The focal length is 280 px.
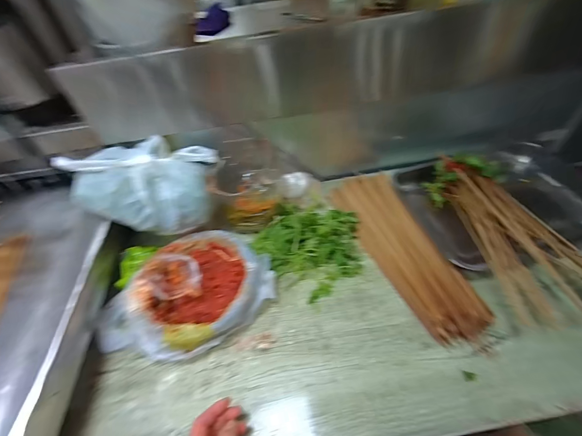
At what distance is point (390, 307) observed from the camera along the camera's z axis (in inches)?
19.75

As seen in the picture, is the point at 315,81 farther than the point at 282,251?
Yes

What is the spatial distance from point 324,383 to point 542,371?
330 mm

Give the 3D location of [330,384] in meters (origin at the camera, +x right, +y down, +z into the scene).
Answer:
(0.061, 0.256, 0.431)

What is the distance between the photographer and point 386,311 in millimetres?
498

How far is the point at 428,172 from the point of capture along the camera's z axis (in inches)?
27.13

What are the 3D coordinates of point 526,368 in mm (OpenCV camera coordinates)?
(358, 229, 427)

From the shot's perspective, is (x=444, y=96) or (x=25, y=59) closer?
(x=25, y=59)

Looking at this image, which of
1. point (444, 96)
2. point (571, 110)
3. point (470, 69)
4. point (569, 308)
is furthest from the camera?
point (470, 69)

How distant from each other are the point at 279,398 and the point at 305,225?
1.055ft

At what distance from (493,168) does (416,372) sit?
547mm

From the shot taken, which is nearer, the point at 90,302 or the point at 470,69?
the point at 90,302

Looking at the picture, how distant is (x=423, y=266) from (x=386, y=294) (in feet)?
0.30

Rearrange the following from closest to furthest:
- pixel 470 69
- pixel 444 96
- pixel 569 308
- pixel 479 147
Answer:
pixel 569 308 < pixel 444 96 < pixel 479 147 < pixel 470 69

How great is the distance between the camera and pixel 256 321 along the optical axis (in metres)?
0.51

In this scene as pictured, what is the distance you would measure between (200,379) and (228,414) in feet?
0.31

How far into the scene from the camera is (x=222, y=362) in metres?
0.46

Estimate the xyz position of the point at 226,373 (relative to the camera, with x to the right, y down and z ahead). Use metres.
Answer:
(-0.104, 0.251, 0.454)

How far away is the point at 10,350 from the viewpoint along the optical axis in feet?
1.36

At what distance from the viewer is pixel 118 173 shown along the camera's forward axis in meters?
0.51

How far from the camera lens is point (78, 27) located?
0.50 meters

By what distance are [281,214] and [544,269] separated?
0.50 metres

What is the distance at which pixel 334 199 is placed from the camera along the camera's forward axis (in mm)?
699
